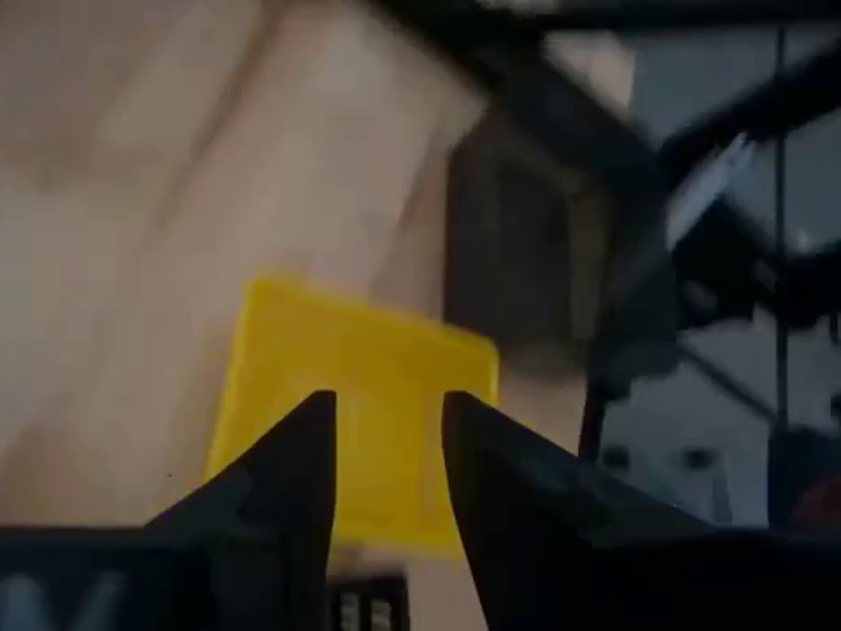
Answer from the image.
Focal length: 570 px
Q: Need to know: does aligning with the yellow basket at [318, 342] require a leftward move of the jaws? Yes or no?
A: yes
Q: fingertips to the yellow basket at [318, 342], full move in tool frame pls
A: left by 25 mm, down by 58 mm, forward by 181 mm
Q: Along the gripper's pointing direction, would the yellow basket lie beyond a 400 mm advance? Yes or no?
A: no
